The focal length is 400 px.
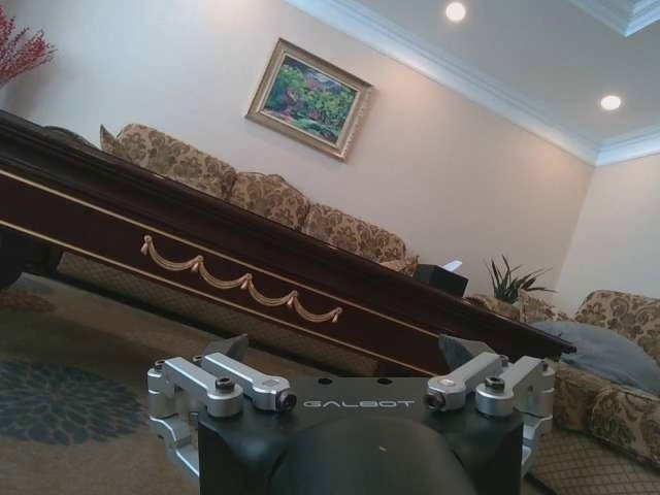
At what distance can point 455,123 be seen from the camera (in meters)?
3.322

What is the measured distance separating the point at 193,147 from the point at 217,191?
0.346m

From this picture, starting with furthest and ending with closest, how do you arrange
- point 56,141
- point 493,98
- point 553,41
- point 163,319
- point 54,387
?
point 493,98
point 553,41
point 163,319
point 54,387
point 56,141

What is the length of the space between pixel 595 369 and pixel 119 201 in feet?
5.639

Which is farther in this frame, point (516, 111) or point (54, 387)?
point (516, 111)

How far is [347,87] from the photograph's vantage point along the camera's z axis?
10.167 ft

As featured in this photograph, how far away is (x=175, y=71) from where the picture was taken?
111.49 inches

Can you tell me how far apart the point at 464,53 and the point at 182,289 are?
3179 millimetres

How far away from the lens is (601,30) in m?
2.526

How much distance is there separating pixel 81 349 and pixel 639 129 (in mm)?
4132

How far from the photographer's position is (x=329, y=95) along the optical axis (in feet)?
10.075

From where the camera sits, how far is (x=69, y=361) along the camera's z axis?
1.044 m

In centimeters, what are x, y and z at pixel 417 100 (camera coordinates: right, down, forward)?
(74.6, -120.9, 324.6)

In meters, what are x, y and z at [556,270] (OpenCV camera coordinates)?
(2.047, 0.182, 3.538)

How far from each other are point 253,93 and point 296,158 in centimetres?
56.4

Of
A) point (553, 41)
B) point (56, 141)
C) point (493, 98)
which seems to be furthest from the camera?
point (493, 98)

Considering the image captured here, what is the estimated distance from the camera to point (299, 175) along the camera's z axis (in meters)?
3.034

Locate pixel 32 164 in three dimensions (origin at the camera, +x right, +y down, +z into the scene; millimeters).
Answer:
(-570, -167, 780)

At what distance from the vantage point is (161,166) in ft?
8.101

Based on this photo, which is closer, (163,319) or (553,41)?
(163,319)

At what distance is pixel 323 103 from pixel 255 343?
1.949 m

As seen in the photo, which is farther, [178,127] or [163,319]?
[178,127]

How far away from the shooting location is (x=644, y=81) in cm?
281.4
